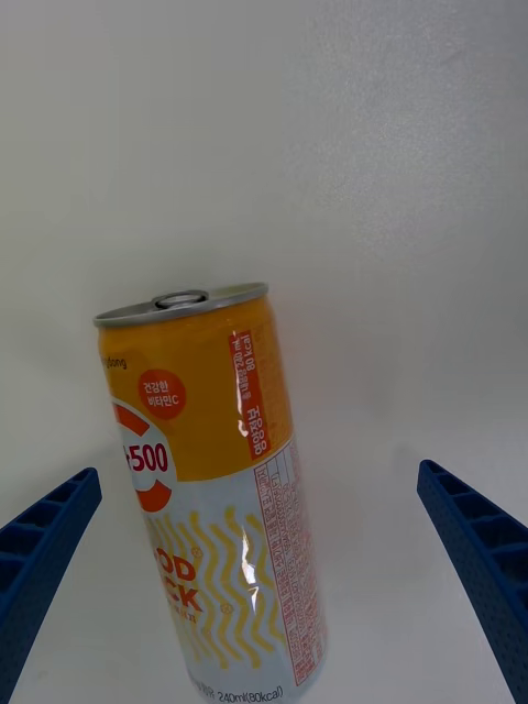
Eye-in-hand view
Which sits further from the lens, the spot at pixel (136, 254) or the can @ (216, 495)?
the spot at pixel (136, 254)

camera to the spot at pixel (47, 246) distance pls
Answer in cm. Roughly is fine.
~16 centimetres

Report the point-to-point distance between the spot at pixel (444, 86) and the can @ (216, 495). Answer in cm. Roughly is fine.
~13 centimetres

